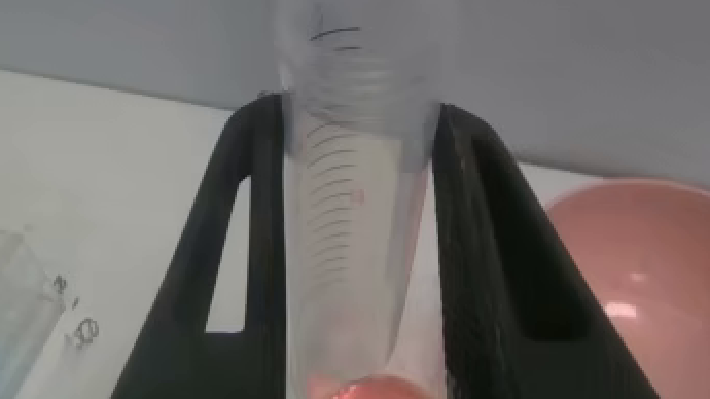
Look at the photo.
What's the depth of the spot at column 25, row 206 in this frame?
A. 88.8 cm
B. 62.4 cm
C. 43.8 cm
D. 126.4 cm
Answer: C.
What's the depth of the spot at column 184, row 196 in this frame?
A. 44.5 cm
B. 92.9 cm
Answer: A.
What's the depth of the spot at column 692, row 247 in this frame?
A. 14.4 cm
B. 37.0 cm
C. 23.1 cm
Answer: B.
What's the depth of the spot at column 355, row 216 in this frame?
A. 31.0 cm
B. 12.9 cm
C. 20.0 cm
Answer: B.
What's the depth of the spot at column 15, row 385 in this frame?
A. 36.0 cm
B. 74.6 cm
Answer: A.
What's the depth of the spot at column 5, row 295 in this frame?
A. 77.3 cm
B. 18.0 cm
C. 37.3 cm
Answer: C.
